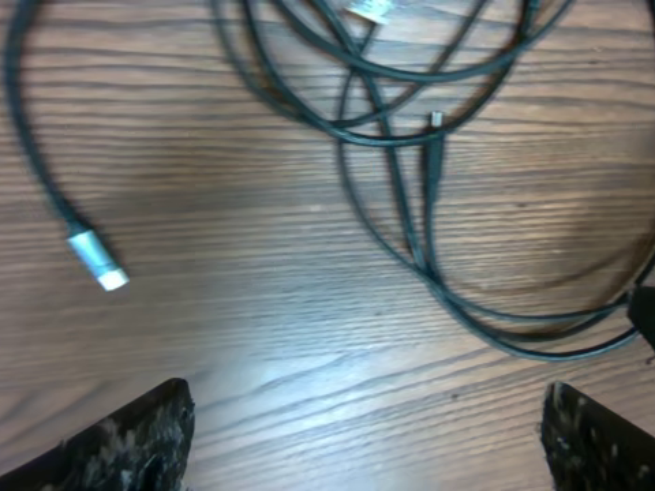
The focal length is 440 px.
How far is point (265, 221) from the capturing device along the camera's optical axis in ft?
0.68

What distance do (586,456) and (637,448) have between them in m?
0.01

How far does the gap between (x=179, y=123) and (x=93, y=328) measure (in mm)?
104

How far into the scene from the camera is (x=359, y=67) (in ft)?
0.60

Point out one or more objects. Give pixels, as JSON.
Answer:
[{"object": "cables", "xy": [410, 179]}]

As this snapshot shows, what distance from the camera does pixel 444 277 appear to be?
0.22m

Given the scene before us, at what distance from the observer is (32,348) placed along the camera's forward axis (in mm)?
218

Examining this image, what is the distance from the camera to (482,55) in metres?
0.19

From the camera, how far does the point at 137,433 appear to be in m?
0.08

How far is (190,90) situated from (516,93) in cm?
14.2

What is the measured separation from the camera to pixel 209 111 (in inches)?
7.43

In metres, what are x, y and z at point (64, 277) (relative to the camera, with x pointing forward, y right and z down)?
(0.208, -0.116, 0.014)

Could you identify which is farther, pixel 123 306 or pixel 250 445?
pixel 250 445

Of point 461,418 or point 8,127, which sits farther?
point 461,418

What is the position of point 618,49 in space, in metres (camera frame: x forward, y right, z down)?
(0.191, 0.135, -0.091)

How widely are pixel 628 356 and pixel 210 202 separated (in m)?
0.25

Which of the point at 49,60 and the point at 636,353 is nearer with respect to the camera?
the point at 49,60

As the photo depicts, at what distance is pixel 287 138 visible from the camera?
0.19 meters
